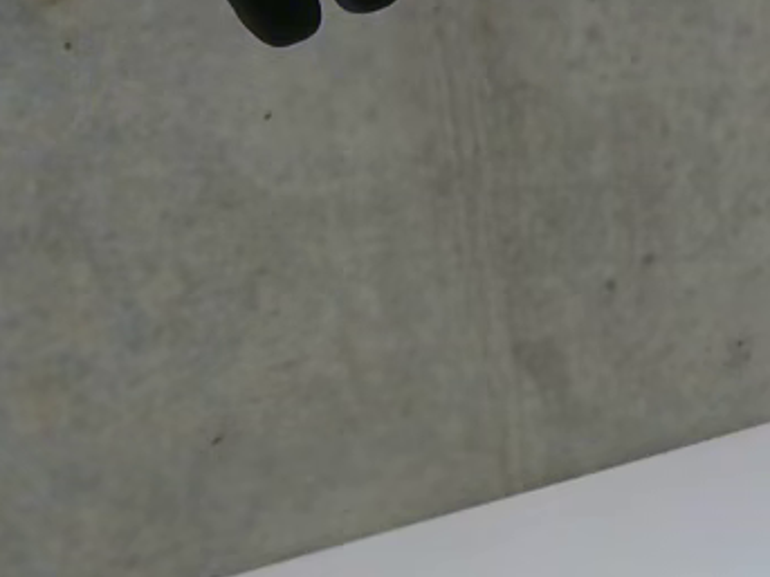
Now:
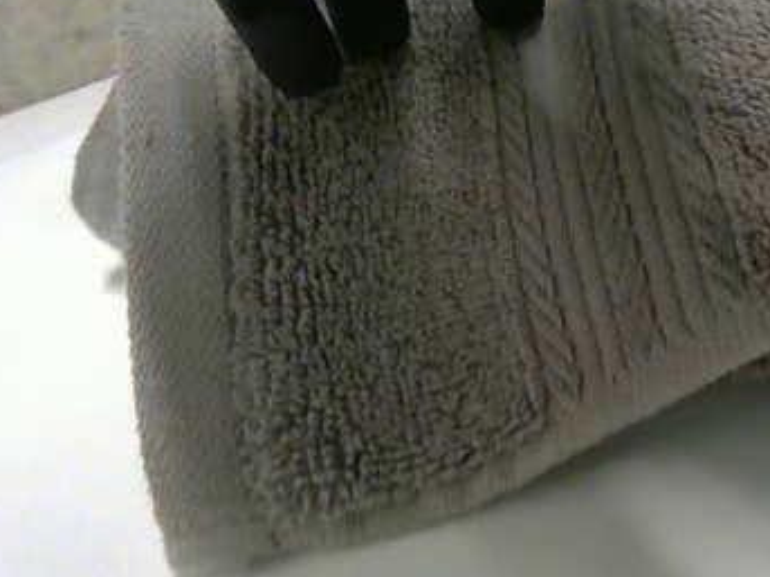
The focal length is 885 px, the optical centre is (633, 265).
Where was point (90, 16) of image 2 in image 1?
[146, 545]
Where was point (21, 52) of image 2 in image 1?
[75, 575]
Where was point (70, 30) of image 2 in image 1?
[125, 556]
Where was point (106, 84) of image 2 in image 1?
out of view
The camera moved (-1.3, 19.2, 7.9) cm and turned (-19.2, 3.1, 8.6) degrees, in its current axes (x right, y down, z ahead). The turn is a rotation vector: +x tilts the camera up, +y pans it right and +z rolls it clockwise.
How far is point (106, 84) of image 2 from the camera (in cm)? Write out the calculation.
In image 1: out of view, so can't triangulate
Depth by eye ~ 53.9 cm
